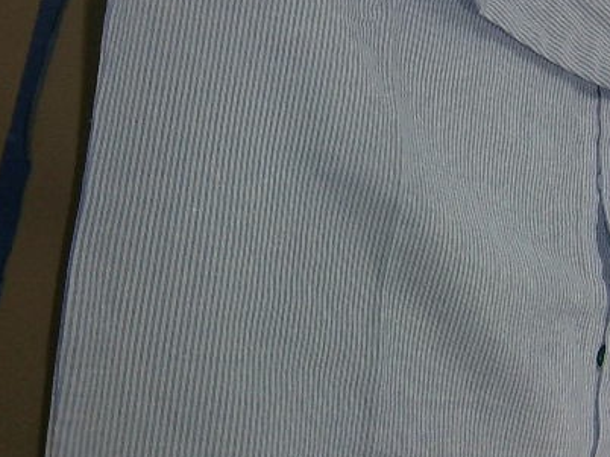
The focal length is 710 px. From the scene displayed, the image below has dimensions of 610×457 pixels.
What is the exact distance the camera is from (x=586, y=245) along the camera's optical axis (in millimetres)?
363

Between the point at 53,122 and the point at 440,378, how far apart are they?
19.6cm

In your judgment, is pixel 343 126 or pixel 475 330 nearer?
pixel 343 126

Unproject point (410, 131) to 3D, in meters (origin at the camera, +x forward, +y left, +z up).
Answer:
(0.322, -0.049, 0.045)

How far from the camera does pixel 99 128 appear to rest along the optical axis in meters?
0.266

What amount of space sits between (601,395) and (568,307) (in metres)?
0.051

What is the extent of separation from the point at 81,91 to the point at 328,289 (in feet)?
0.412

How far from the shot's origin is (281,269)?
0.294 metres

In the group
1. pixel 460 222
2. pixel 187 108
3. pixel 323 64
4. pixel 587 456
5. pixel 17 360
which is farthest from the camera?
pixel 587 456

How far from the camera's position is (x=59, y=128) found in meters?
0.262

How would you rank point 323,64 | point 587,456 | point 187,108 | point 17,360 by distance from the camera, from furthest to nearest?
point 587,456, point 323,64, point 187,108, point 17,360

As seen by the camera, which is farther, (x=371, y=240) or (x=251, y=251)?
(x=371, y=240)

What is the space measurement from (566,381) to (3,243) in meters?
0.266

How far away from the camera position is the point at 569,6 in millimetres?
366

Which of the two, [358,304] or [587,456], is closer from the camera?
[358,304]

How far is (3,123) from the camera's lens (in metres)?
0.255

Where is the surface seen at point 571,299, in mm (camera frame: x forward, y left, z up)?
(357, -137, -37)

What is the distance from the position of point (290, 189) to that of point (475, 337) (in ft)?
0.379

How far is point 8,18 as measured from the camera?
0.257 m

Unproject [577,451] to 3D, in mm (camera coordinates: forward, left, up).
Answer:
(354, -138, -113)

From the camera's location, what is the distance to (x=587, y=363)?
0.360 m

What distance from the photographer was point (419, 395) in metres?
0.318

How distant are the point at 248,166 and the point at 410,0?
0.379 feet
